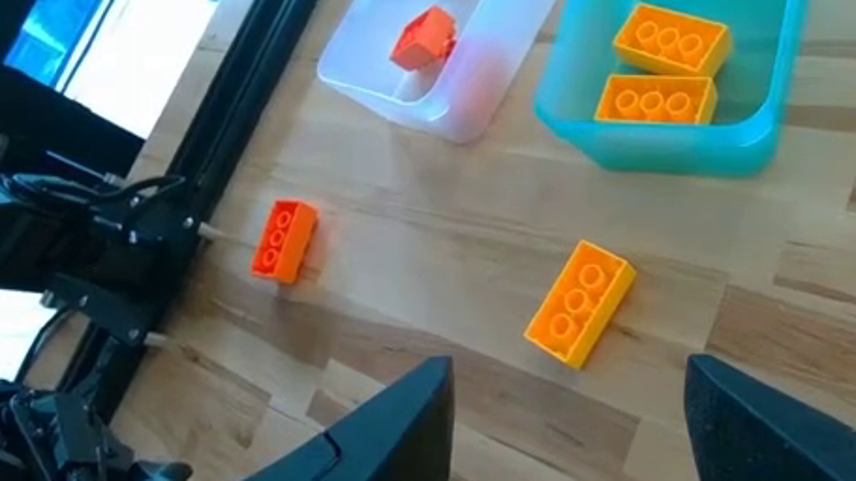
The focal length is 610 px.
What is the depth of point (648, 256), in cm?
35.1
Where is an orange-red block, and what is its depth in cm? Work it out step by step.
Location: (278, 256)
Endpoints: (271, 279), (299, 201)
Apparent size = sqrt((299 - 271)^2 + (279 - 201)^2) = 83 px
Physical size: about 6.5 cm
Depth = focal length * physical size / apparent size = 610 * 6.5 / 83 = 47.8 cm
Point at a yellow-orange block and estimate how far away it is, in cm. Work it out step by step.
Location: (596, 277)
Endpoints: (550, 354), (610, 254)
Apparent size = sqrt((610 - 550)^2 + (354 - 254)^2) = 117 px
Physical size: about 6.5 cm
Depth = focal length * physical size / apparent size = 610 * 6.5 / 117 = 33.9 cm
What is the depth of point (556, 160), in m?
0.405
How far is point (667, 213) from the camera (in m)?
0.355
